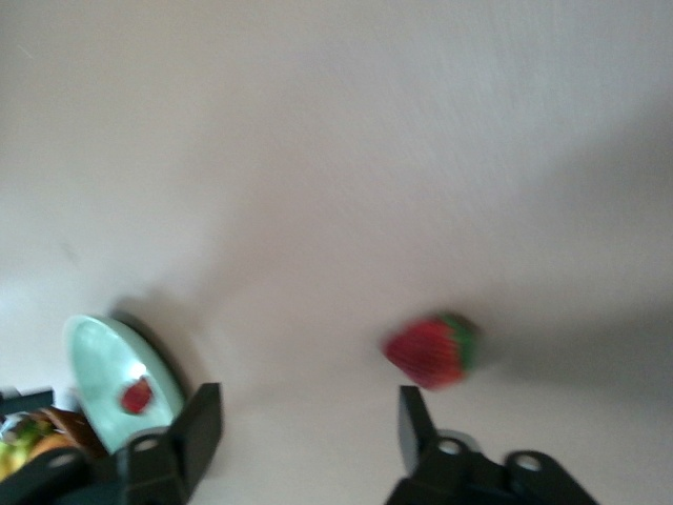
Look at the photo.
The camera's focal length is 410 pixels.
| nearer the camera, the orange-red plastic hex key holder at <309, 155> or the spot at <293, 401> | No orange-red plastic hex key holder in view |
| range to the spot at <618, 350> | 6.1 inches |
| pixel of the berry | <430, 350> |
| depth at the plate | 17.9 inches |
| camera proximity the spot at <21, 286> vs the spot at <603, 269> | The spot at <603, 269> |
